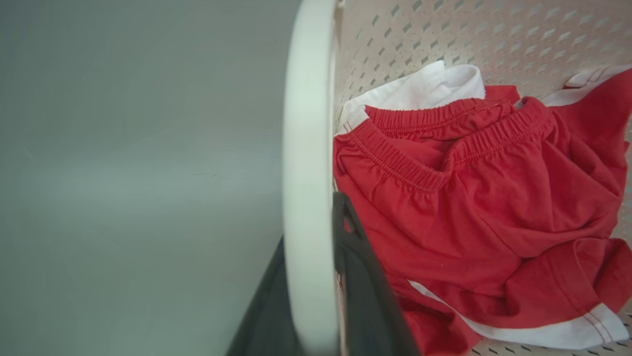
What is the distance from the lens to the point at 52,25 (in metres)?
0.33

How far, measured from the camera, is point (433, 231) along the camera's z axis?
0.16 m

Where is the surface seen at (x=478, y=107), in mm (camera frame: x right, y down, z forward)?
(108, -47, 166)

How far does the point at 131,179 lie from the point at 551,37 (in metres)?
0.42

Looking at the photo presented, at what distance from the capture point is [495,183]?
0.15m

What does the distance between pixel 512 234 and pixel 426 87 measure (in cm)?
11.5

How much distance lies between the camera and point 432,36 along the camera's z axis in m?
0.16

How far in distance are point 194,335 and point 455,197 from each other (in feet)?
0.84

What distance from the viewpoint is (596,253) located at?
0.15 m

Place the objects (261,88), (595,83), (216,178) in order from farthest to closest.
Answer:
(261,88) > (216,178) > (595,83)

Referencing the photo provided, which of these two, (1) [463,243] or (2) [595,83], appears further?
(2) [595,83]

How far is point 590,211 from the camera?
0.498 ft

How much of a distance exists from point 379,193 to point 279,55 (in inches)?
11.11

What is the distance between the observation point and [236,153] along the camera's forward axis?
0.935ft

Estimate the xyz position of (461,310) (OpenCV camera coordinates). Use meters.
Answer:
(0.096, 0.088, 0.158)

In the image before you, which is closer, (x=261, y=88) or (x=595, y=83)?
(x=595, y=83)

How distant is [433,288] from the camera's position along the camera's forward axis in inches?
6.69

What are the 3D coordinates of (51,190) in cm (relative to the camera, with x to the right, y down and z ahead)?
(-32.6, 1.4, 30.3)

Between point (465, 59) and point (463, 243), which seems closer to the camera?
point (463, 243)

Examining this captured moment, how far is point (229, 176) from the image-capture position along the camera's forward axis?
27.5 cm

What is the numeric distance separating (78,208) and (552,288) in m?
0.46

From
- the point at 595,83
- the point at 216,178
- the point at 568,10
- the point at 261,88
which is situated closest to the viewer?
the point at 568,10

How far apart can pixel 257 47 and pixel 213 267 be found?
28.9 cm
